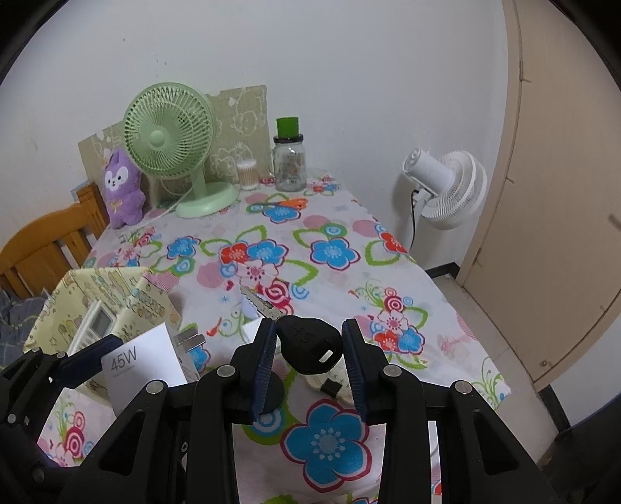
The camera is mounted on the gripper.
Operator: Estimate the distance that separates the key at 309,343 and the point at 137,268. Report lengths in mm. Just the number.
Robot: 234
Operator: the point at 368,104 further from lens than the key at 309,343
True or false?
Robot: true
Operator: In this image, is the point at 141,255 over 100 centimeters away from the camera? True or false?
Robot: false
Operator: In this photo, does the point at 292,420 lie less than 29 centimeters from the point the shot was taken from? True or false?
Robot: true
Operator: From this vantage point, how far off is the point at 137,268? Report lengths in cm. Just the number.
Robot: 22.9
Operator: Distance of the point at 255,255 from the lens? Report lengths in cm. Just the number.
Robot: 39.3
